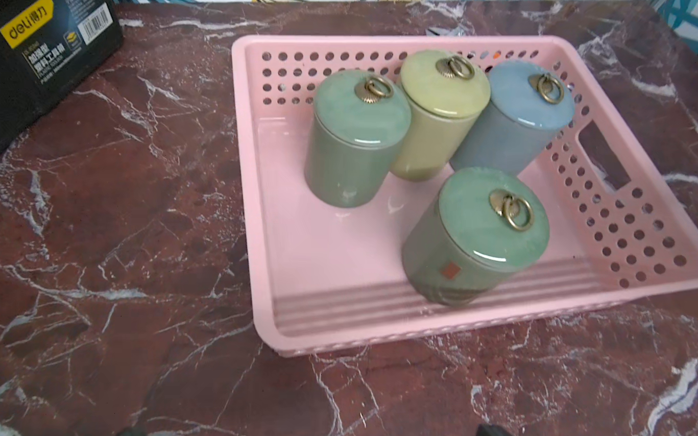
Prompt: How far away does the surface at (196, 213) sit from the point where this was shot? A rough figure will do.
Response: Around 0.30 m

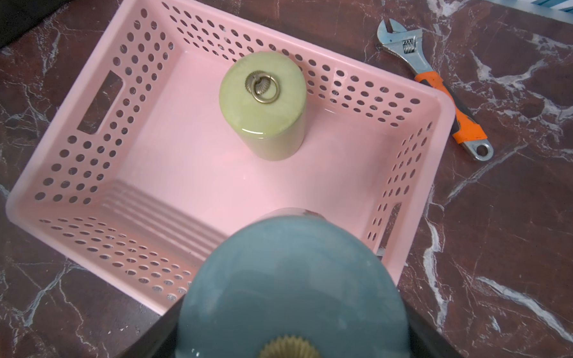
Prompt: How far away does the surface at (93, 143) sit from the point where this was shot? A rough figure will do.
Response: Around 0.24 m

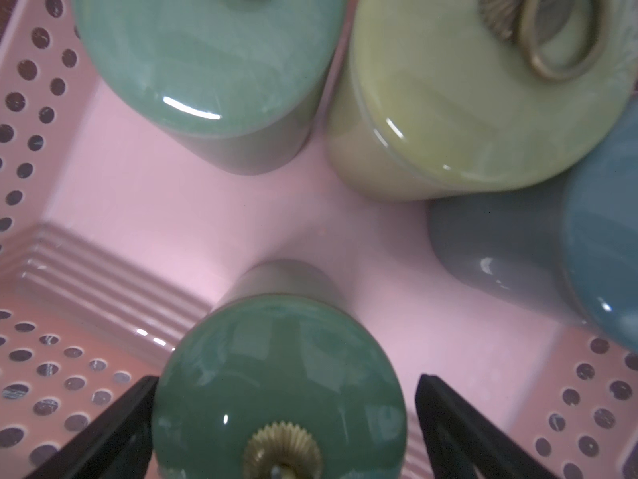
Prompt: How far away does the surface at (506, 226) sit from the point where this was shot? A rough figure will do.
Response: Around 0.11 m

